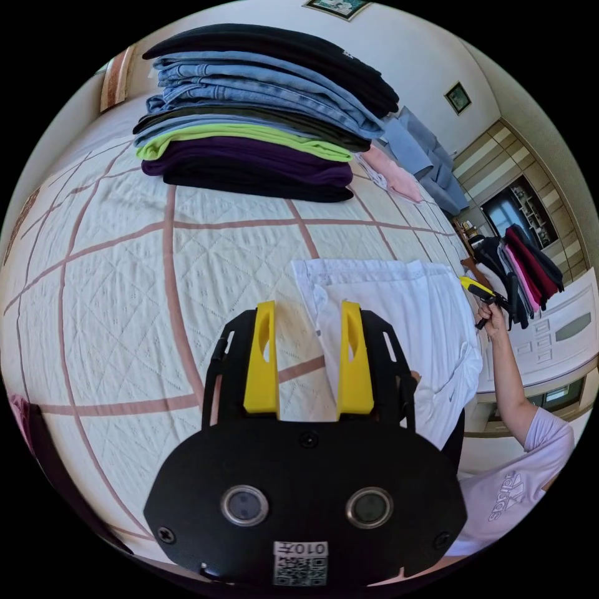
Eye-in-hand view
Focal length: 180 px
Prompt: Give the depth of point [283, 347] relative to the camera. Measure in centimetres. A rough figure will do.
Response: about 18 cm

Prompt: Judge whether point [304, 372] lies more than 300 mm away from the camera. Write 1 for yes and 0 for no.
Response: 0

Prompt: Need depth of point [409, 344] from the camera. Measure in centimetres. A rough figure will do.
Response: about 25 cm

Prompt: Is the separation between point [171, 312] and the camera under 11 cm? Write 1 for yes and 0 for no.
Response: 0

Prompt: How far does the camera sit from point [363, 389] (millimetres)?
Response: about 67 mm

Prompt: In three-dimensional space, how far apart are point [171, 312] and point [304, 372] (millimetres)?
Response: about 150 mm

